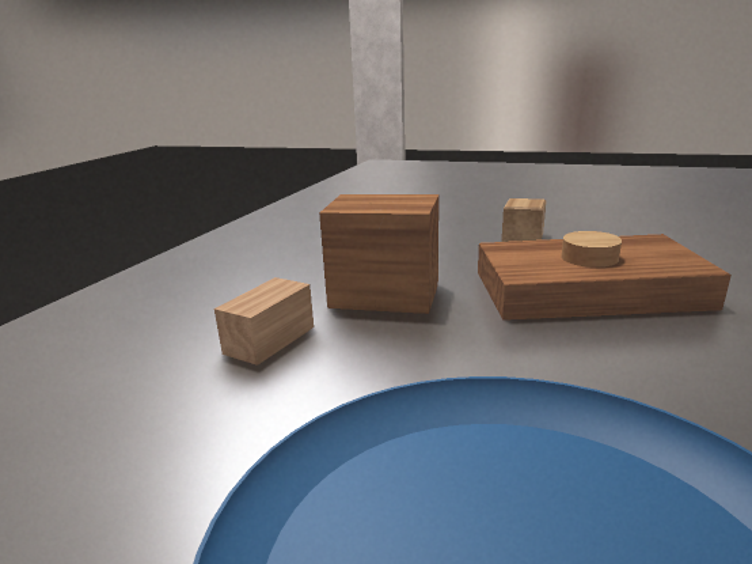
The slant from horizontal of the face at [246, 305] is 0°.
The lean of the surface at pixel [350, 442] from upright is 61°.
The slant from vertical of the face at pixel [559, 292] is 0°.
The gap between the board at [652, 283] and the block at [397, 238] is 0.027 meters.
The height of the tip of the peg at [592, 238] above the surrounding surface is 0.011 meters.
